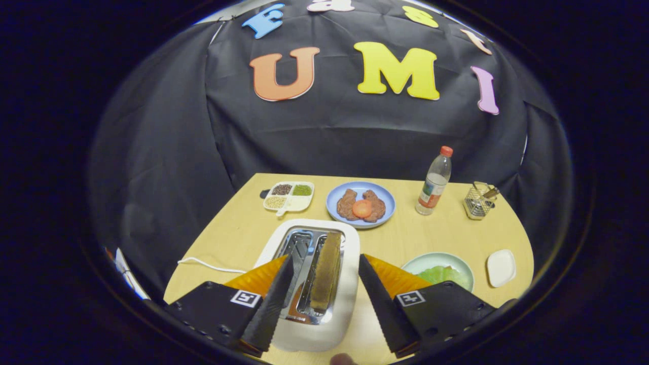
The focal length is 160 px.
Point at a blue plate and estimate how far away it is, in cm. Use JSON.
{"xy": [359, 186], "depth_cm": 56.6}
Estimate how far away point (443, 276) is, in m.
0.217
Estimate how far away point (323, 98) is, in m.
0.598
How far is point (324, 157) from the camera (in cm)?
75.1
